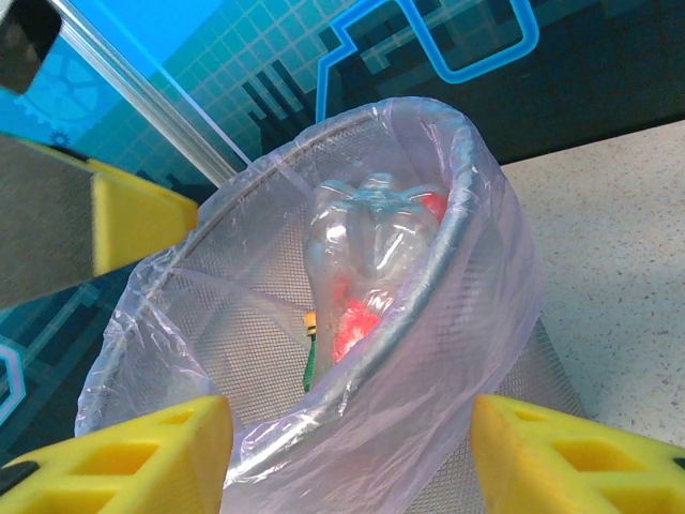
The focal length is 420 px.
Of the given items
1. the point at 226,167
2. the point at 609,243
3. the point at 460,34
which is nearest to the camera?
the point at 609,243

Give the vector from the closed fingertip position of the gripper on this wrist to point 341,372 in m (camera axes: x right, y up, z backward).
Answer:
(-0.002, 0.000, -0.040)

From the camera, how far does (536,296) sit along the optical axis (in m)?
0.20

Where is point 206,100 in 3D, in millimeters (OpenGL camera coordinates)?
(-261, 305, -788)

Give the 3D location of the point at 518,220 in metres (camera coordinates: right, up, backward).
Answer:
(0.078, 0.019, -0.188)

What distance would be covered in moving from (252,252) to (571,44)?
424 mm

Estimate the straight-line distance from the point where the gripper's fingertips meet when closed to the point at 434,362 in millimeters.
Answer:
60

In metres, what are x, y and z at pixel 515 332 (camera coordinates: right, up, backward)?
(0.073, -0.031, -0.179)

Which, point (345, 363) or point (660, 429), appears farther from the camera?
point (660, 429)

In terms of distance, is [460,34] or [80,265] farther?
[460,34]

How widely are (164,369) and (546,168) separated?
520 millimetres

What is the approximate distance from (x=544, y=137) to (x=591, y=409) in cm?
37.5

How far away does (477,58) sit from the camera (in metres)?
0.52

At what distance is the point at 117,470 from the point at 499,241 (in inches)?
5.75

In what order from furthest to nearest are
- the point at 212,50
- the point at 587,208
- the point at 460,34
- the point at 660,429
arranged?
1. the point at 212,50
2. the point at 460,34
3. the point at 587,208
4. the point at 660,429

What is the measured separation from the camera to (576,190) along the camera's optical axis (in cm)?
50.2

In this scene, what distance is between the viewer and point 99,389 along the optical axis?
0.25 meters

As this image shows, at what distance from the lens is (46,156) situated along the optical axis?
0.430 ft

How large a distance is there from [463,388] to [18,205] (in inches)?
6.43

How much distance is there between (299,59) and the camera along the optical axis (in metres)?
0.63

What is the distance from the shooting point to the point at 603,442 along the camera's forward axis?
6.9 cm

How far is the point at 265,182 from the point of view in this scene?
342 mm

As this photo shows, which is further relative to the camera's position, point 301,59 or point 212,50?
point 212,50

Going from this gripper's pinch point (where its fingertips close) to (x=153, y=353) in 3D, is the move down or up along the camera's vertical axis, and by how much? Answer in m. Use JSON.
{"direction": "down", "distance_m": 0.028}

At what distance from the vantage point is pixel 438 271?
5.57 inches

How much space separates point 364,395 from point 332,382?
0.43 inches

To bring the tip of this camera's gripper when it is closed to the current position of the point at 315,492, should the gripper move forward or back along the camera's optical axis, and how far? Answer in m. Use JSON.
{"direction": "forward", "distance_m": 0.045}
